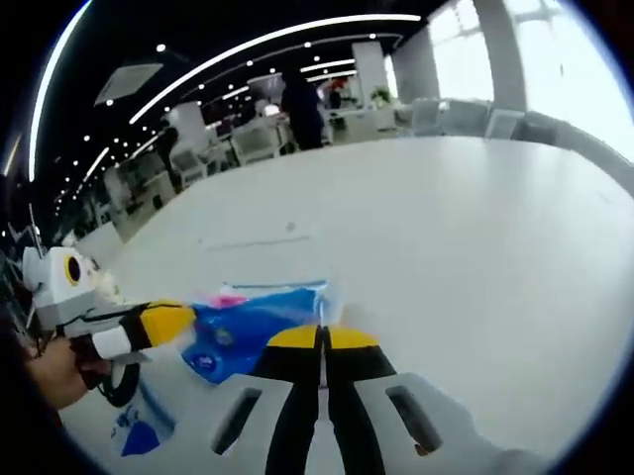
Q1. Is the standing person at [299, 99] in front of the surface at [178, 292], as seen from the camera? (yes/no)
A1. no

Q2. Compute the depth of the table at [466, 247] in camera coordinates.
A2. 21.1 cm

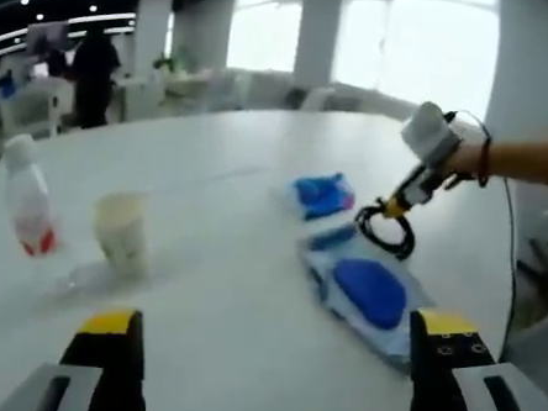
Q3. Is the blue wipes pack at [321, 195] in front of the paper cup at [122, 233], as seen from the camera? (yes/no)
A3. no

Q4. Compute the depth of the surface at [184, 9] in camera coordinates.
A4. 472.9 cm

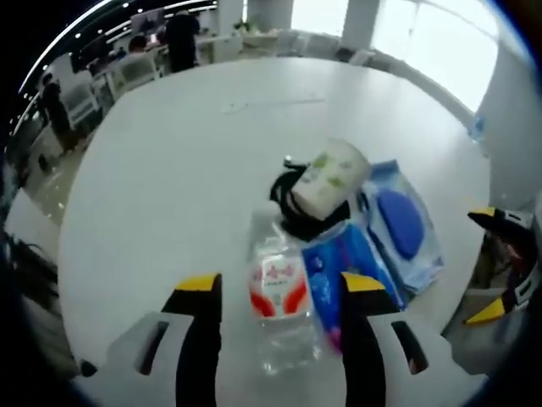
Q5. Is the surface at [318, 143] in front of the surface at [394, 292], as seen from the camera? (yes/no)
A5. no

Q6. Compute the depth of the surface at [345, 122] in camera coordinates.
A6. 37.5 cm

